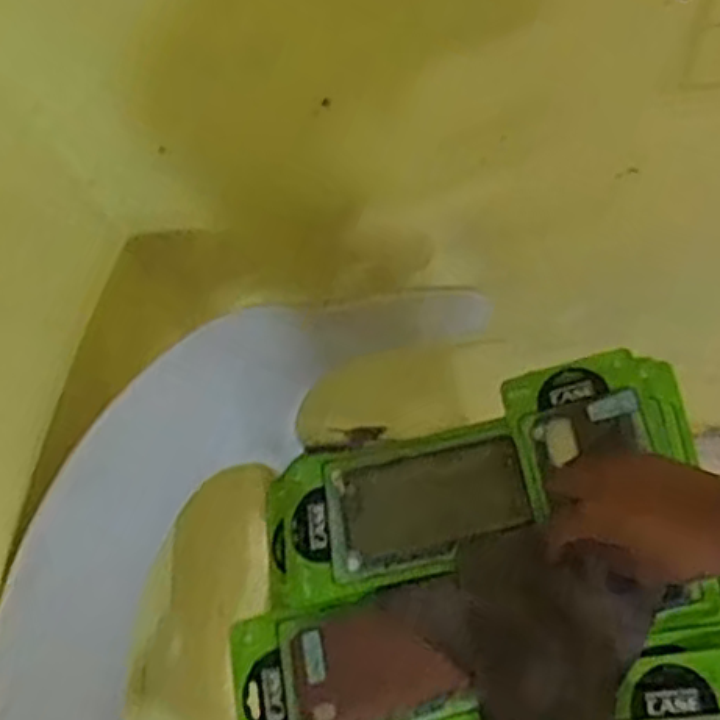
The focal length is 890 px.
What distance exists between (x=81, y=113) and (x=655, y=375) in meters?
0.493

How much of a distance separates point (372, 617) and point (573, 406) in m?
0.227

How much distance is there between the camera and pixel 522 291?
0.834 metres

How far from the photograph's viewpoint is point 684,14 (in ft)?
1.613

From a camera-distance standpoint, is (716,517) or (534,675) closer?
(716,517)

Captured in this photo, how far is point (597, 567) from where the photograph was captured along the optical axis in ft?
2.151

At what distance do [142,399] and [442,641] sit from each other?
0.286 meters

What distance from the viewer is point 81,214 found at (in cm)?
66.6

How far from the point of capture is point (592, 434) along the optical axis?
726mm

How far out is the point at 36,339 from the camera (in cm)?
66.7

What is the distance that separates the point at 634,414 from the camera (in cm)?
72.8

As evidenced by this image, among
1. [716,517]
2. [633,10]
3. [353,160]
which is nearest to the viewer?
[633,10]

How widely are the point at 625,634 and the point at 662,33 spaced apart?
1.399 ft

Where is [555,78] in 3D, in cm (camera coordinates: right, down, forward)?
(12.8, -18.5, 55.6)

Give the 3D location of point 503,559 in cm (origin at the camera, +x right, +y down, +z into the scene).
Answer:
(11.3, 14.9, 71.2)

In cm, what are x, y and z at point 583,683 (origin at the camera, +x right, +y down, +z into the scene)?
(16.2, 22.5, 67.1)

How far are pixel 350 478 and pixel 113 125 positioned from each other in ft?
1.115

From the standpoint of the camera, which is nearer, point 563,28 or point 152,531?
point 563,28

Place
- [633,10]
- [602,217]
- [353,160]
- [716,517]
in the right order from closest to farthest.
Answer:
[633,10] → [716,517] → [353,160] → [602,217]

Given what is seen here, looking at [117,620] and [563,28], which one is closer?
[563,28]

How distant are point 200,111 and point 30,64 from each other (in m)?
0.109

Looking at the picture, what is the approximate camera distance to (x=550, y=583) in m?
0.696

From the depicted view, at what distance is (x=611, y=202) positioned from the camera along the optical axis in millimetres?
699
